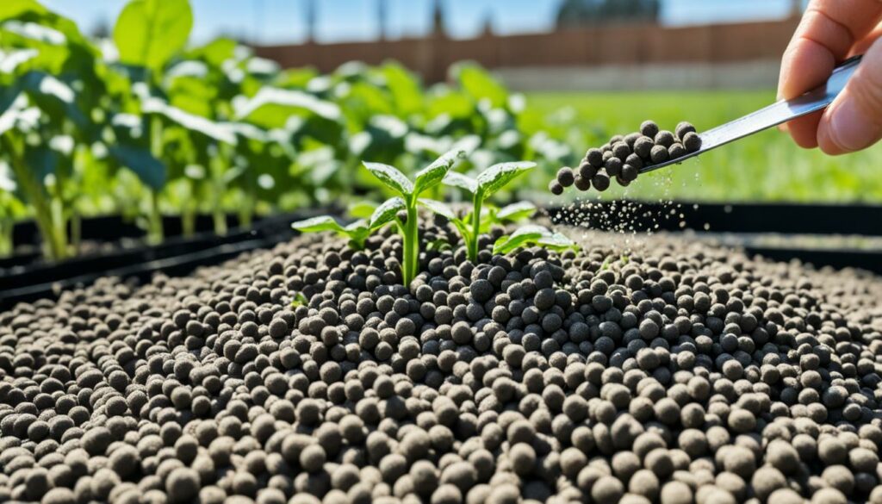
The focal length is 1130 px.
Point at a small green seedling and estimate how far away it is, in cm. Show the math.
Location: (408, 202)
Endpoints: (405, 283), (444, 154)
Apparent size = sqrt((444 - 405)^2 + (283 - 154)^2) = 135 px
True size ≈ 5.7 cm
Depth = focal length * true size / apparent size = 1130 * 5.7 / 135 = 47.7 cm
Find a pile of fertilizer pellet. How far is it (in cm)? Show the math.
Location: (628, 158)
Endpoints: (549, 188), (695, 132)
Apparent size = sqrt((695 - 549)^2 + (188 - 132)^2) = 156 px
True size ≈ 6.5 cm
Depth = focal length * true size / apparent size = 1130 * 6.5 / 156 = 47.1 cm
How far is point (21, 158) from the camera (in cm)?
64.3
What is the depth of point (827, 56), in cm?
49.8
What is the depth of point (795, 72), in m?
0.491
